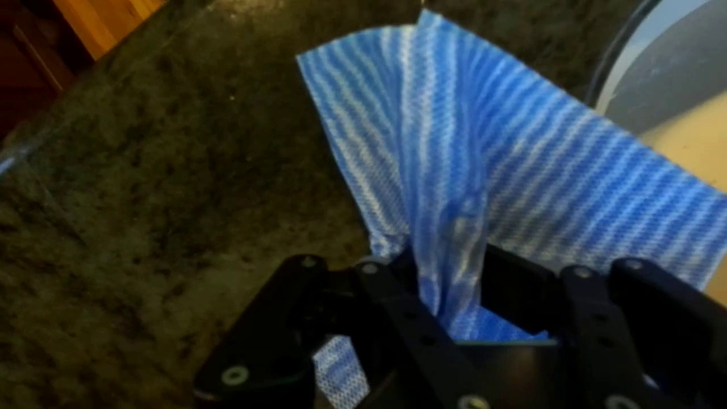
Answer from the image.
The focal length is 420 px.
[request] the depth at the point at (262, 92)?
[reply] About 15.9 centimeters
[request] Looking at this photo, what's the depth of the blue-and-white striped cloth at pixel (556, 171)?
[reply] About 13.8 centimeters
[request] Between the point at (575, 235) and the blue-and-white striped cloth at pixel (556, 171), what's the distance?
[reply] About 2.3 centimeters
[request] Find out if the point at (575, 235) is farther than 30 centimeters from the camera
[reply] No
[request] Are the camera and the point at (432, 144) separated by more than 30 centimeters?
[reply] No
[request] Checking: how far is the point at (319, 92) from my camera right now?
[reply] About 15.0 centimeters
[request] please estimate depth for the point at (37, 358)
[reply] About 22.0 centimeters
[request] From the camera, how far is the point at (475, 201)?
[reply] About 13.6 centimeters
